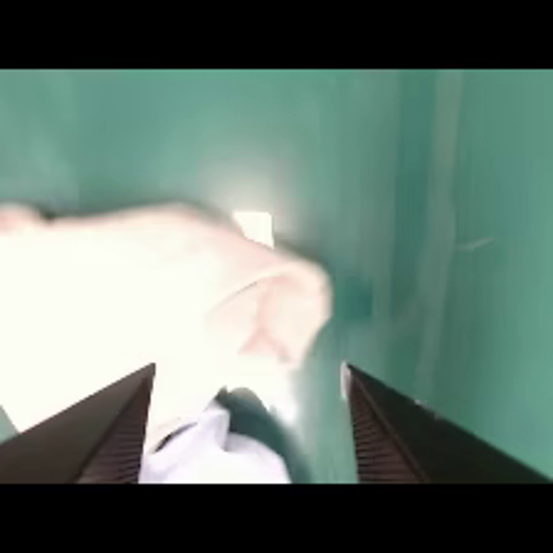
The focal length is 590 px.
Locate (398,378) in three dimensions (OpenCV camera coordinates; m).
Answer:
(0.084, 0.055, 0.353)

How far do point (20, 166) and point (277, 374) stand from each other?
20.9 cm

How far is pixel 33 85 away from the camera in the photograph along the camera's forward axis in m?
0.377

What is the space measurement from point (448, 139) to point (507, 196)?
0.158 feet

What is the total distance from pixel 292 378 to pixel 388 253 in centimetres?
9.5

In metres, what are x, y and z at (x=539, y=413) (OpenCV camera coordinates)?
(0.163, 0.074, 0.343)

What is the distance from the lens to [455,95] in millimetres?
354

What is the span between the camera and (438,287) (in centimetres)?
34.8

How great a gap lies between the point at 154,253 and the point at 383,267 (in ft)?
0.440

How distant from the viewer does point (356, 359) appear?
355 millimetres

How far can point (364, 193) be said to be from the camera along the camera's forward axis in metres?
0.356

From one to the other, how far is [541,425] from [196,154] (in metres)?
0.261

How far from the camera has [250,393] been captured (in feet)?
1.194

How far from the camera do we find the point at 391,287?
1.151 feet

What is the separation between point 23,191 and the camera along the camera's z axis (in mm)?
379

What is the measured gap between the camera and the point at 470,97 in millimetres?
353

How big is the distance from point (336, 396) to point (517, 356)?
4.17 inches

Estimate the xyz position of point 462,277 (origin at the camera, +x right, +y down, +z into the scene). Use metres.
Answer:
(0.120, -0.005, 0.346)
